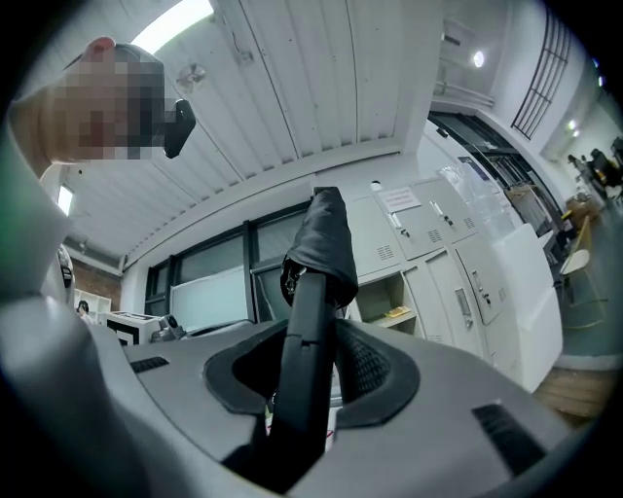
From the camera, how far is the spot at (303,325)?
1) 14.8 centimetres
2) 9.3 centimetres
2)
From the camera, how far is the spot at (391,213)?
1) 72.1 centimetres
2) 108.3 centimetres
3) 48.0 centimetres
1)
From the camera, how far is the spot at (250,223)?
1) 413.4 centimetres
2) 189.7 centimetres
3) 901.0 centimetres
2)
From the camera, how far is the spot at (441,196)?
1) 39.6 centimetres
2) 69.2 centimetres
2)
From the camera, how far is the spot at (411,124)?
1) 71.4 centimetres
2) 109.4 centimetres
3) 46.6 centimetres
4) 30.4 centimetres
2)
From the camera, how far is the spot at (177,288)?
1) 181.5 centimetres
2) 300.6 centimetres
1)
